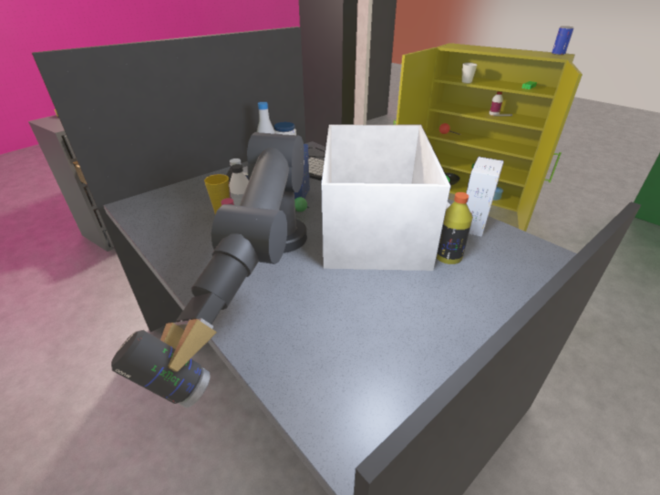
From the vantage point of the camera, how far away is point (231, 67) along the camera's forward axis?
129.9 cm

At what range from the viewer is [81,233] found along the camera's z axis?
2.128 metres

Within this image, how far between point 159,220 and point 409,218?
2.342 ft

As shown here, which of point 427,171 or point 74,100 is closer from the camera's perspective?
point 427,171

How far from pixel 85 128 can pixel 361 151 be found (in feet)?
2.621

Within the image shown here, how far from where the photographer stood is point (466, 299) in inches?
32.15

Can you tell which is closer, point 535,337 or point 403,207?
point 535,337

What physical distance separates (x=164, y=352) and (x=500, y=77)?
236.1 centimetres

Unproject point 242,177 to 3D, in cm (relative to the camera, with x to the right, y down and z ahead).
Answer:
(-22.9, -18.3, 99.3)

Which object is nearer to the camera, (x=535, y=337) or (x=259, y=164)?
(x=535, y=337)

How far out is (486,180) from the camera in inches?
36.52

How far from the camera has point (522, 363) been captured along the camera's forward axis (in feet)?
2.286

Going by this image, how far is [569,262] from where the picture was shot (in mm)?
655

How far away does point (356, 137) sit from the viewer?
109.8cm

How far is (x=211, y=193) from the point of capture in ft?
3.454

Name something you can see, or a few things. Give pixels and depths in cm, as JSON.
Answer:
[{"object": "cup", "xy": [217, 190], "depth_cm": 104.2}, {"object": "bottle", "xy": [455, 231], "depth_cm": 86.1}, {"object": "jar", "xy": [153, 370], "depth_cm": 50.4}, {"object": "box", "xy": [482, 191], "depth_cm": 94.6}]

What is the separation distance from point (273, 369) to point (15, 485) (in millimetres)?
1015

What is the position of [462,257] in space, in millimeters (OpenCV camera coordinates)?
(323, 24, 921)
